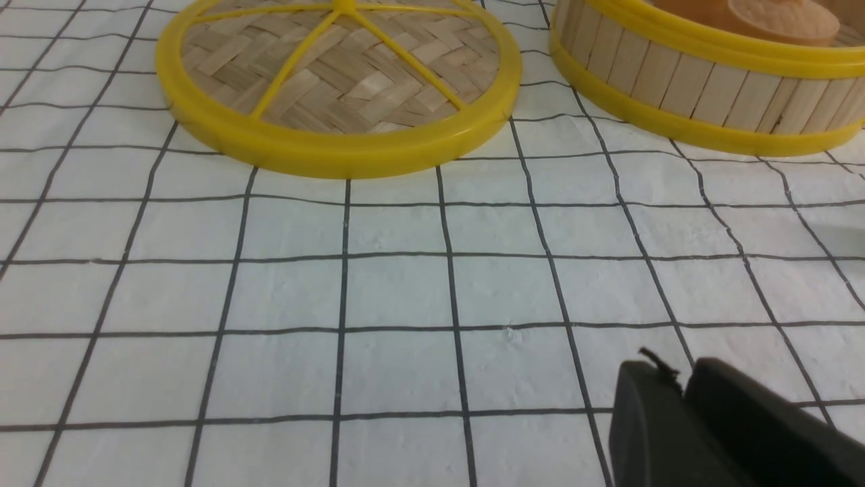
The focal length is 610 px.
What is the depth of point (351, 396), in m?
0.23
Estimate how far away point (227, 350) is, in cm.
23.8
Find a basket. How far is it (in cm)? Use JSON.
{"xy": [710, 88], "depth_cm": 34.0}
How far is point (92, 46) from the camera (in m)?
0.38
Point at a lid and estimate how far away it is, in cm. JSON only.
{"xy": [338, 88], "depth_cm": 32.6}
